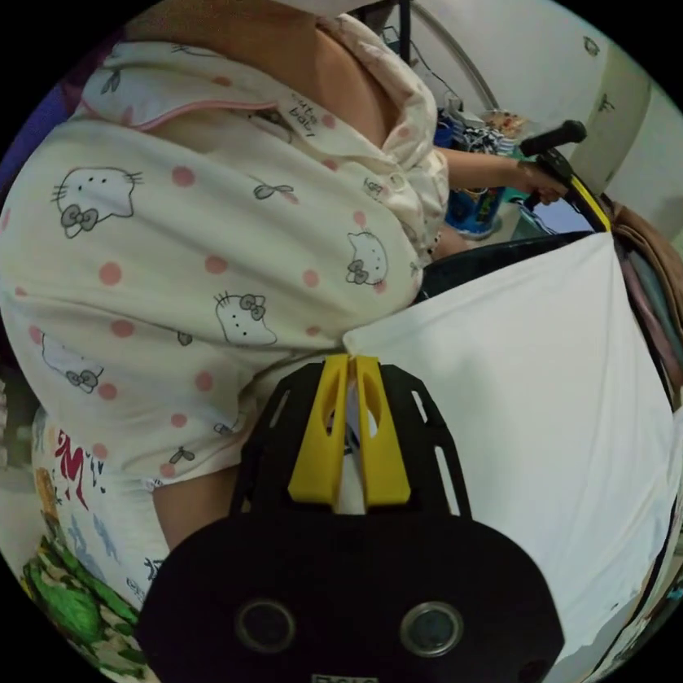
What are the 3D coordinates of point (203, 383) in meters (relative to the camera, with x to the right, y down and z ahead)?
(-0.132, 0.037, 0.194)

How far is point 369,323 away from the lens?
0.295m

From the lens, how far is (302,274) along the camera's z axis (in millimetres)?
207

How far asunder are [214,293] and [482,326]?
1.117 feet

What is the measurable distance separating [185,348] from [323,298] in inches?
5.52

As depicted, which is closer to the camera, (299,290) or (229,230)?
(229,230)

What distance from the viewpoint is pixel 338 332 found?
0.289m

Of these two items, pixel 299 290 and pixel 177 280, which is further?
pixel 299 290

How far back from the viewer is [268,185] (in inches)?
6.01

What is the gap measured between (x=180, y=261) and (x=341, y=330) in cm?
19.4

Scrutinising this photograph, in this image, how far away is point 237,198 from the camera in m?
0.142

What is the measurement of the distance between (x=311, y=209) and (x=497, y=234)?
5.301 feet

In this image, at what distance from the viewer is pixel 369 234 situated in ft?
0.753

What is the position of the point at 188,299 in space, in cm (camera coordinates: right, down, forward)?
(-11.8, -3.5, 15.6)

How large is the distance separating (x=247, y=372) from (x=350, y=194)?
8.47 inches

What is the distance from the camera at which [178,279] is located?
0.474 feet

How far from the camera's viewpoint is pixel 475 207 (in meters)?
1.067

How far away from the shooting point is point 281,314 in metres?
0.226

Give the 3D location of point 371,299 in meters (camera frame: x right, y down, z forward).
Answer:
(0.035, -0.050, 0.269)

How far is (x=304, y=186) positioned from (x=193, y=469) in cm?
32.6
